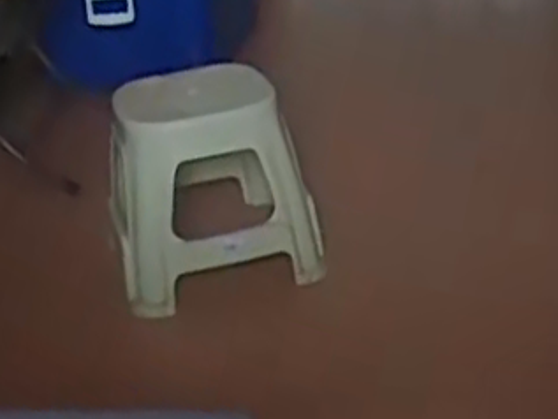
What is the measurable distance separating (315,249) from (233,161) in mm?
193

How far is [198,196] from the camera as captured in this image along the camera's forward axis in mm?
1844

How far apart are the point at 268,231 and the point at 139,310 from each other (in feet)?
0.763

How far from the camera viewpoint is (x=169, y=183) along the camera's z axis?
1.601 meters

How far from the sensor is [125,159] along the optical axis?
1583 millimetres

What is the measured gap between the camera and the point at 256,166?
1.696 m

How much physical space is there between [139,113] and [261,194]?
27.4cm

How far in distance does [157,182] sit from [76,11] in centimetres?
98.5

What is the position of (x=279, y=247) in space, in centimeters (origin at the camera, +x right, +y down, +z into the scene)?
(0.0, 5.8, 164.4)

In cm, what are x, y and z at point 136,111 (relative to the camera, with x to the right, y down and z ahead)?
(-22.8, -15.6, 170.4)

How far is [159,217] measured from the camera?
5.238ft

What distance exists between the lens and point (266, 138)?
1594mm

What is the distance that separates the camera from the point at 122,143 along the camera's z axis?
1.598 meters

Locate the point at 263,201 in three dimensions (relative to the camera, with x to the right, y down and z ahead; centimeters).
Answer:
(-2.8, -1.4, 187.1)

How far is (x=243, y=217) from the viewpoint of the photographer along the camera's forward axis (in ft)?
6.337

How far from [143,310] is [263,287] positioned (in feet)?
0.621

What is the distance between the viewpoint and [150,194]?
1.590m

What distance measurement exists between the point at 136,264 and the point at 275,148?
0.274m
